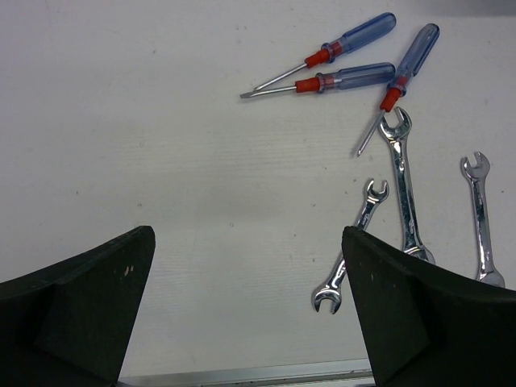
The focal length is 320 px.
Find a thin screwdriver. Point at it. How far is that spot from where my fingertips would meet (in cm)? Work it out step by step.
Where the fingertips would meet: pixel (247, 232), depth ≈ 14.9 cm
Thin screwdriver: pixel (420, 48), depth ≈ 31.7 cm
Forward = object depth - fingertip depth = 31.7 - 14.9 = 16.8 cm
Right of the fingertips ≈ 16.9 cm
Down from the fingertips ≈ -16.8 cm
Straight-line distance = √(forward² + right² + down²) = √(16.8² + 16.9² + (-16.8)²) = 29.2 cm
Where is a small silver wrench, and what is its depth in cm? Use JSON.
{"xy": [330, 290], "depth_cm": 31.9}
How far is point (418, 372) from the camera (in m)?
0.081
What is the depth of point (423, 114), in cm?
33.0
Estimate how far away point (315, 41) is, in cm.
32.2
